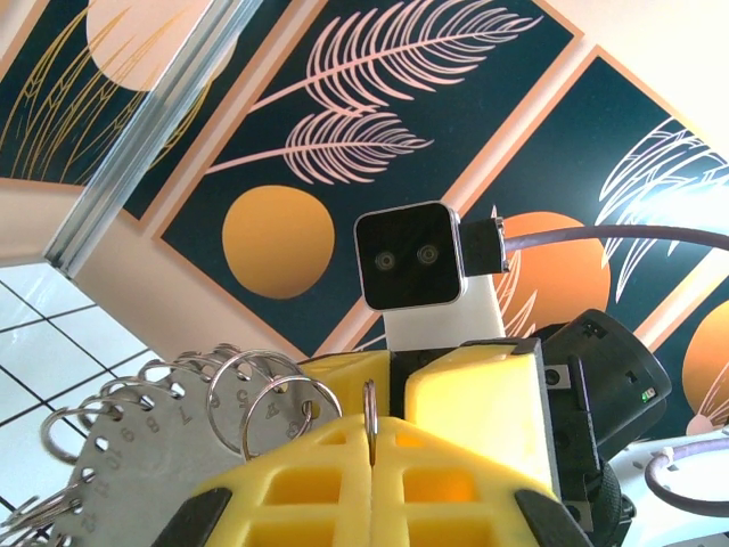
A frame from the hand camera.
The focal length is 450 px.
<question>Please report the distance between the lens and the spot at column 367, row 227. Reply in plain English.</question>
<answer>19.3cm, roughly.</answer>
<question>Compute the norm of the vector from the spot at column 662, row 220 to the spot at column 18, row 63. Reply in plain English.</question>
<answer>They're about 81.7cm apart.</answer>
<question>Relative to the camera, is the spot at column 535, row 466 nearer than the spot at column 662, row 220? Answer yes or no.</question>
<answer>Yes</answer>
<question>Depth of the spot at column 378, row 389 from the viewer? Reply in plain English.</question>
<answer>About 15.0cm from the camera.</answer>
